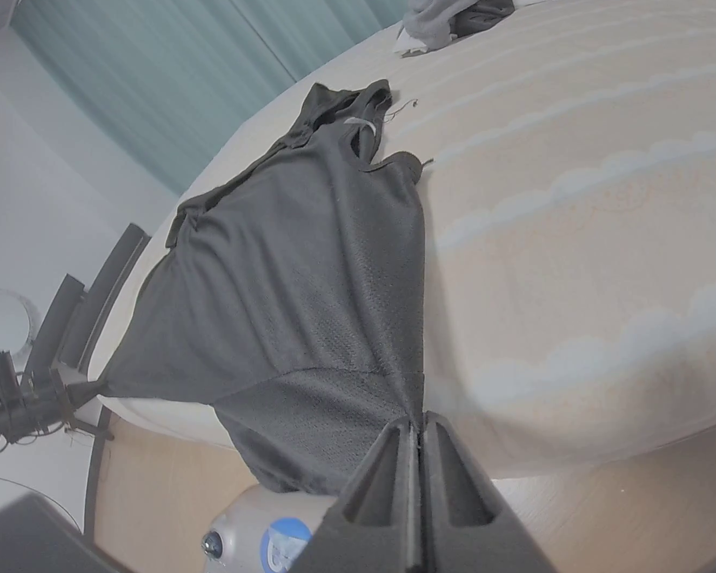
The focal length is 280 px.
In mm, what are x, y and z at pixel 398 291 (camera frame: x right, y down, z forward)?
(18, 2, 125)

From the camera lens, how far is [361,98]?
0.286 meters

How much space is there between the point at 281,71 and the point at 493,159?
1.810 metres

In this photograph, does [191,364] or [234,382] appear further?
[191,364]

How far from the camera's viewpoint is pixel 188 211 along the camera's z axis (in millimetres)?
504

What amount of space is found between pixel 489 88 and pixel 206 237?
35.2 centimetres

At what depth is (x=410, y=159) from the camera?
0.554 ft

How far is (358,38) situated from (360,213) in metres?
1.639

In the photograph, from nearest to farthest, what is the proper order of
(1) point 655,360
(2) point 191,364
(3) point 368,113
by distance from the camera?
(1) point 655,360, (2) point 191,364, (3) point 368,113

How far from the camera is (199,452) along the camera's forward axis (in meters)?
0.845

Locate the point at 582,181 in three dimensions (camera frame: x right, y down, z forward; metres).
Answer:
(0.104, -0.049, 0.099)

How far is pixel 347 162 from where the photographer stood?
207 mm

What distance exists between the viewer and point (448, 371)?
0.104m

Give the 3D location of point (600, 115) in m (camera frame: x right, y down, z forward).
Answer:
(0.139, -0.102, 0.108)

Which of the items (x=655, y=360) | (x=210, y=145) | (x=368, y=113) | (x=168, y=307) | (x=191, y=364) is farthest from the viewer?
(x=210, y=145)

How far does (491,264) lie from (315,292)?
97 millimetres

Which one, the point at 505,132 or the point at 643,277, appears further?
the point at 505,132

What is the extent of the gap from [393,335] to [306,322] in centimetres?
5.8

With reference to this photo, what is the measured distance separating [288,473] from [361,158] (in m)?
0.227

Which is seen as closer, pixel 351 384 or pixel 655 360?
pixel 655 360

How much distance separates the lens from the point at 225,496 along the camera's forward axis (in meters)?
0.683

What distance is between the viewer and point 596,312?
76 millimetres

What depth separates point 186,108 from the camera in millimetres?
1626
